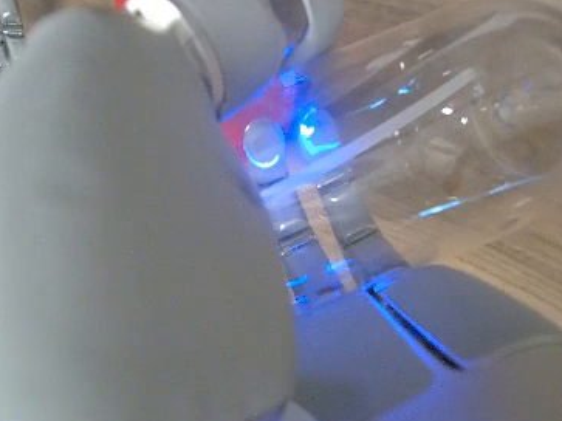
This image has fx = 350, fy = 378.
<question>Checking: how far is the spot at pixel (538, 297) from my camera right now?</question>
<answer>21.9 centimeters</answer>
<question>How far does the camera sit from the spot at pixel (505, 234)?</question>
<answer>21.7 centimeters</answer>
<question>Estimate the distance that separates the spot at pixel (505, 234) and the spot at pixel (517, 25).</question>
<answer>10.5 centimeters</answer>
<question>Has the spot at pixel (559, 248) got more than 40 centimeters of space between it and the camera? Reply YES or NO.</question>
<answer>NO</answer>
